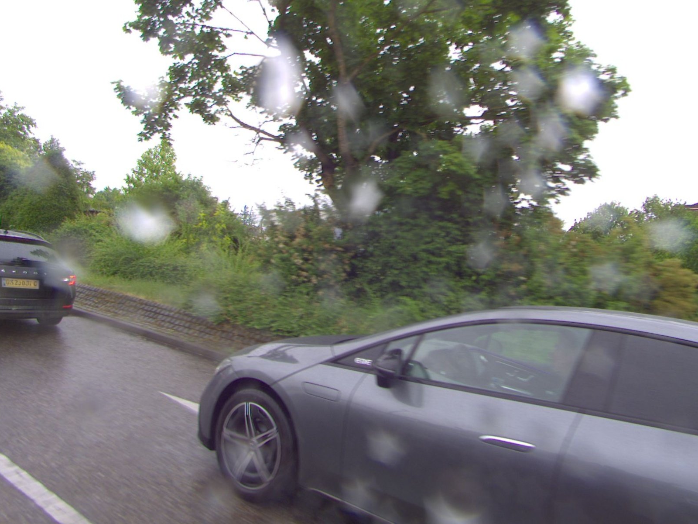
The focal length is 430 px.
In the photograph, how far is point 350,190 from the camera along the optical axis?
28.6ft

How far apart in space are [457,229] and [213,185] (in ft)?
52.6

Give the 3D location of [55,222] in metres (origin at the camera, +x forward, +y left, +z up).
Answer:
(17.52, 11.48, 1.49)

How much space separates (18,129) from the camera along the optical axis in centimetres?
4268

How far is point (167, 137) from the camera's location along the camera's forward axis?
1035 cm

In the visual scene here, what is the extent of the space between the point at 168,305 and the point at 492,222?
20.9 feet

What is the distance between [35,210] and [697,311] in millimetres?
20806

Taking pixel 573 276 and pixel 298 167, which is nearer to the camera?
pixel 573 276

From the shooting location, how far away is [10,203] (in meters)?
18.1

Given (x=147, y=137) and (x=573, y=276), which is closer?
(x=573, y=276)

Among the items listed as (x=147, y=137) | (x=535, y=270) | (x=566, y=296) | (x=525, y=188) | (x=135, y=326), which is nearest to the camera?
(x=566, y=296)

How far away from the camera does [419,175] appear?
22.6 feet

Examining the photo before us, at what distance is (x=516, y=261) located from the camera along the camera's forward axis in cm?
681

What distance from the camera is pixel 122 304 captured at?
9.06 meters

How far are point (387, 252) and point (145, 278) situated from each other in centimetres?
783

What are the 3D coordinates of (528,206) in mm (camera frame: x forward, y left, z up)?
(7762, -3287, 982)

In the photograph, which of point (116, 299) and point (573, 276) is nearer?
point (573, 276)

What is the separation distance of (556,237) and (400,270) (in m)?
2.49

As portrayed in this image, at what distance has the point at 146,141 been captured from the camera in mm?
10355

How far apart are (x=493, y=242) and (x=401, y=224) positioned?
1.79 metres

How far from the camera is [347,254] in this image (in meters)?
8.03

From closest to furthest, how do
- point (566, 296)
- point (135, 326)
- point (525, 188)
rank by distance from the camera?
point (566, 296), point (135, 326), point (525, 188)

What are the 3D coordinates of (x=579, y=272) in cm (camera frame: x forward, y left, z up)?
(609, -336, -15)
